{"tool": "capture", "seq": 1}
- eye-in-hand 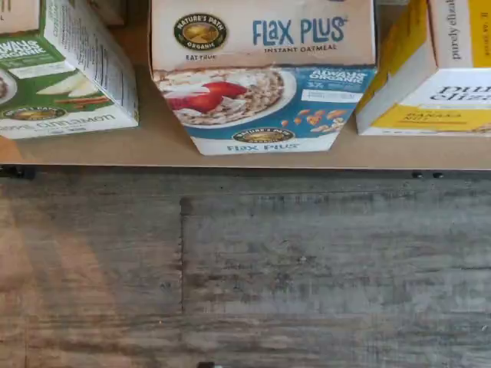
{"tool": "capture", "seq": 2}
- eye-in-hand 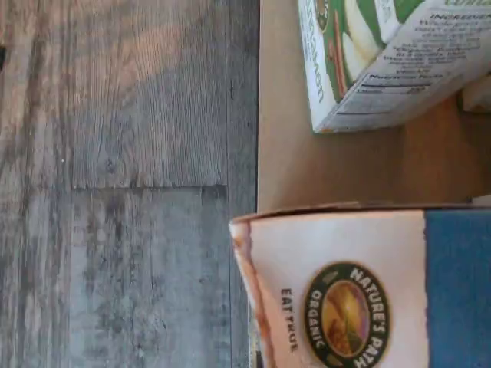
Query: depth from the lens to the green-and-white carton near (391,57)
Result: 17.8 cm.
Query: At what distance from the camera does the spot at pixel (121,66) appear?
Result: 40.7 cm.
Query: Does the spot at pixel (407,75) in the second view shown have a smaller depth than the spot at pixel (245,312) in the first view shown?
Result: Yes.
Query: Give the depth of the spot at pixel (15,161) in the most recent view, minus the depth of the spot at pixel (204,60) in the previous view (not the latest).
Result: 14.4 cm.
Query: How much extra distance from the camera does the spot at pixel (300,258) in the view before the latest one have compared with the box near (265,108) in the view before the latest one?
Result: 20.7 cm.
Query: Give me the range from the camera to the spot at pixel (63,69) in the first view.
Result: 29.8 cm.
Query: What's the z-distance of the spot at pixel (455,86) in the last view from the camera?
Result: 22.5 cm.
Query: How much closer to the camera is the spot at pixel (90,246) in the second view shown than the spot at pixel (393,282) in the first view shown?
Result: 12.3 cm.
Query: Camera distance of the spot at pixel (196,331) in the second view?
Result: 38.3 cm.
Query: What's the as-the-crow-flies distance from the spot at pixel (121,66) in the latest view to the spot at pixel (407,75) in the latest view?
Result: 28.2 cm.
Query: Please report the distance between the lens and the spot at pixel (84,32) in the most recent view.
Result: 41.1 cm.
